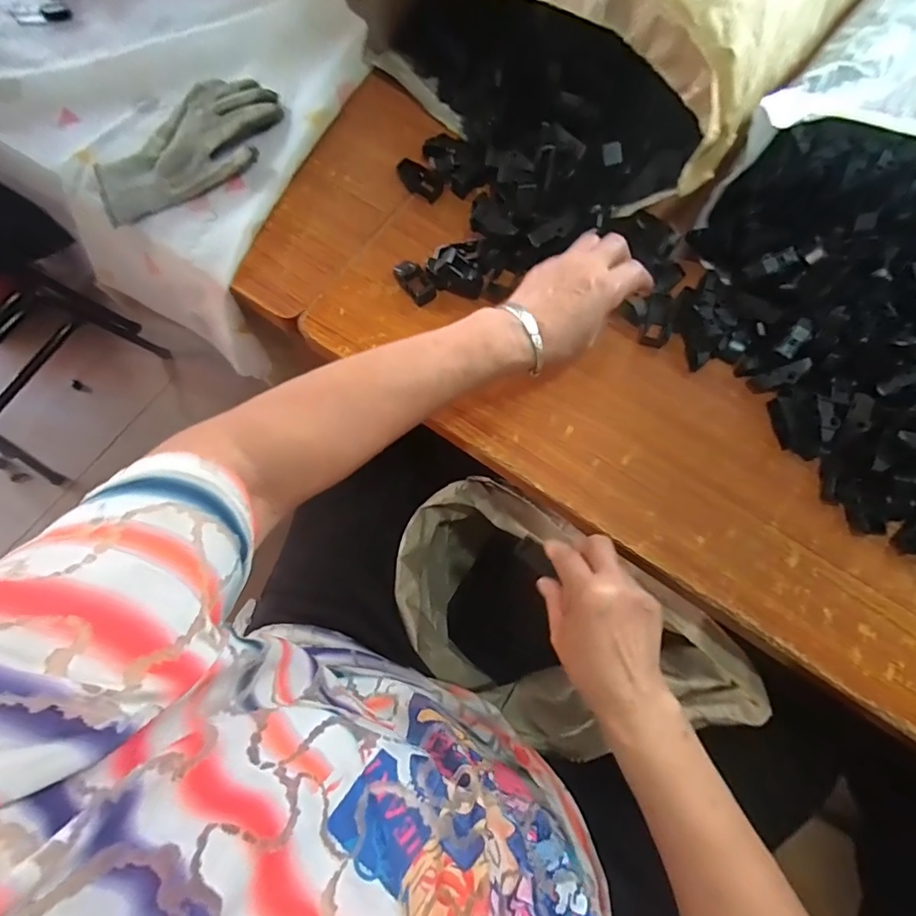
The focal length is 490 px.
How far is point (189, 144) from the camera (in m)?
0.509
